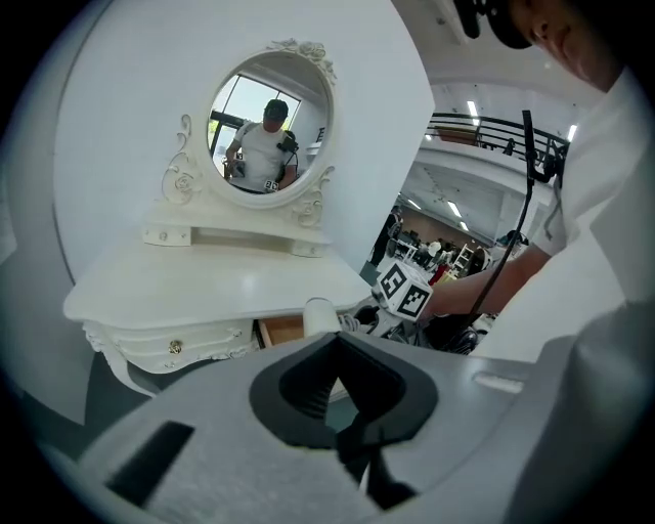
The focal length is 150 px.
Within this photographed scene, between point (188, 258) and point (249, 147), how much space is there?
45.7 centimetres

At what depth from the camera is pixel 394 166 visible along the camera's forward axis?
0.843 m

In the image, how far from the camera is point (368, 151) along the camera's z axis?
71.1 cm

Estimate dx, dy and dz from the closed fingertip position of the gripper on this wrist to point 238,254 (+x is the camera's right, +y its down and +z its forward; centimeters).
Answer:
(-33.9, -7.6, 39.7)

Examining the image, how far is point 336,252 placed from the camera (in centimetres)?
98.2

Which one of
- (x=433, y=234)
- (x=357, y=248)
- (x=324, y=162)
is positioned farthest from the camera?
(x=433, y=234)

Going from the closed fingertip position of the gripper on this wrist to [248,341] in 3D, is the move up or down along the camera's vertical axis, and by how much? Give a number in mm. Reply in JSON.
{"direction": "down", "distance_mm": 187}

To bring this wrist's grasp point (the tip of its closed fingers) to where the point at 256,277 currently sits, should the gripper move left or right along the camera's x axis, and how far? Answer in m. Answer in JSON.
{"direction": "left", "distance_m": 0.237}

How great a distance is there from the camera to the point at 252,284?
0.416 metres

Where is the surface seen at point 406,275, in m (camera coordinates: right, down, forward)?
(0.123, 0.025, 0.235)

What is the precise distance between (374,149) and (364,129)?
124 millimetres

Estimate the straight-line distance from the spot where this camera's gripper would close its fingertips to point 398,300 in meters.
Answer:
0.157

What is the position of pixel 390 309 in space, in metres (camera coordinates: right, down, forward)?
(0.098, 0.081, 0.240)

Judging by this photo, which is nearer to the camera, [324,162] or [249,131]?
[249,131]

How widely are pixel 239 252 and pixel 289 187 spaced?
0.336 metres

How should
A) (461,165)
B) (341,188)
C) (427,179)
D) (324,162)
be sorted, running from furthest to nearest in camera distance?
(427,179) → (461,165) → (341,188) → (324,162)

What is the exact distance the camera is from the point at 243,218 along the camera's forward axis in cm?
54.5

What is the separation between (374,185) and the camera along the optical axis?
2.792ft

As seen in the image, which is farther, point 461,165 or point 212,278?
point 461,165

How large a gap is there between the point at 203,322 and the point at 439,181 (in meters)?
4.699

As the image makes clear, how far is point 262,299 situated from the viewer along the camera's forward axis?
384 millimetres

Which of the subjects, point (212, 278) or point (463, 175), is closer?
point (212, 278)

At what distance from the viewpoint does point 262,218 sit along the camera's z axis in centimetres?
60.1

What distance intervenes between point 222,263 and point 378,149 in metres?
0.914

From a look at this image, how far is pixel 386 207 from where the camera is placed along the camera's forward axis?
100.3cm

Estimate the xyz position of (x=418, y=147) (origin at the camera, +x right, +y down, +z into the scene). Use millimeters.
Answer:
(603, -784, 850)

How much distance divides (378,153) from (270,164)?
57.9cm
